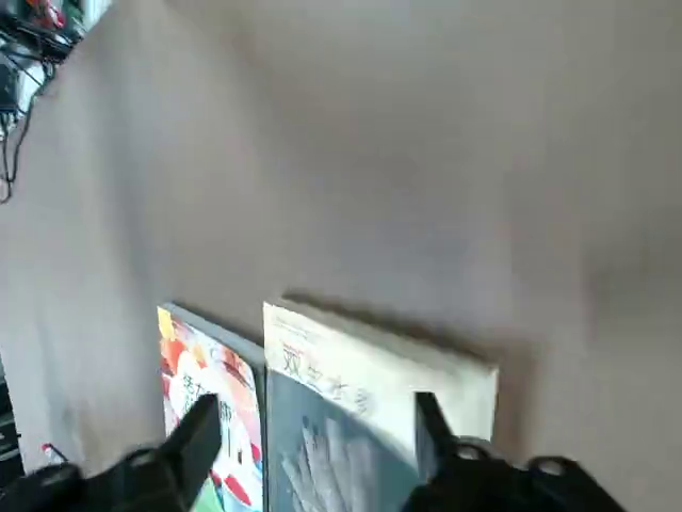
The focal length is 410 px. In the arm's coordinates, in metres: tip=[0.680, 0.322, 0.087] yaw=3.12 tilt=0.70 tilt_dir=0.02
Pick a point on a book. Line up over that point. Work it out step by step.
Book: pixel (344, 376)
Going straight down, the gripper lands at: (427, 343)
Offset right in the picture ≈ -0.051 m
Offset up in the picture ≈ -0.030 m
Picture right, in the arm's axes = (cos(yaw), sin(yaw)) = (cos(3.12), sin(3.12)) = (-1.000, 0.022)
Picture up, in the arm's axes = (-sin(yaw), cos(yaw)) = (-0.022, -1.000)
Move = offset right × picture right + offset up × picture up = -0.051 × (-1.000, 0.022) + (-0.030) × (-0.022, -1.000) = (0.052, 0.029) m
New position = tip + move = (0.680, 0.322) + (0.052, 0.029) = (0.732, 0.351) m
Length of the move = √(0.052² + 0.029²) = 0.060 m
Already lined up (within 0.02 m)? 0.060 ≥ 0.02, so no
